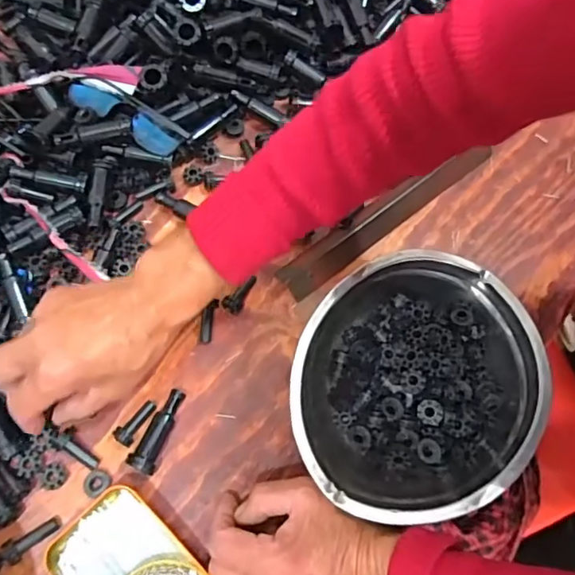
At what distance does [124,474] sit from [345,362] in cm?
19.7

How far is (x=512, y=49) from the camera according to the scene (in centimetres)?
25.7

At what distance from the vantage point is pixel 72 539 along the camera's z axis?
405 mm

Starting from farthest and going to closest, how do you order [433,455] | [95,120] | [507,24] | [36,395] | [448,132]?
[95,120] → [433,455] → [36,395] → [448,132] → [507,24]

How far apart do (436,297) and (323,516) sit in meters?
0.21

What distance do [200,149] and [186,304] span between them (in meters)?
0.22

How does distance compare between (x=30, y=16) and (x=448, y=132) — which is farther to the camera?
(x=30, y=16)

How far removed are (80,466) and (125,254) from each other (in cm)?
17.9

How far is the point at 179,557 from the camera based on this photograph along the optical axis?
41.0 cm

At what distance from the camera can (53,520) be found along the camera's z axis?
423mm

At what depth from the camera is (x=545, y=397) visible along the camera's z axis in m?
0.44

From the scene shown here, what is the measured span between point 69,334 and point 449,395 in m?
0.29

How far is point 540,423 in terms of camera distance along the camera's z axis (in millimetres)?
433

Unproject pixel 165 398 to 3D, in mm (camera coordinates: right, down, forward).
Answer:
(-102, 92, 459)

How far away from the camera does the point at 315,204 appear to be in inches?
13.30

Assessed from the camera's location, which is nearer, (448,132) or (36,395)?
(448,132)

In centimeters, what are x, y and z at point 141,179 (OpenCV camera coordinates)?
(-13.8, -10.2, 50.5)

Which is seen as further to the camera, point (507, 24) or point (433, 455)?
point (433, 455)

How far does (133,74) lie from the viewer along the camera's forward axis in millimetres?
496

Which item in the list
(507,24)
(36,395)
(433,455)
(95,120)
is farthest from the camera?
(95,120)

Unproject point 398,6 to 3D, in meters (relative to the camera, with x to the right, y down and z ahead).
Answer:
(0.122, -0.308, 0.582)

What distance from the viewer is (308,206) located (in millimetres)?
338

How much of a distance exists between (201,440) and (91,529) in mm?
100
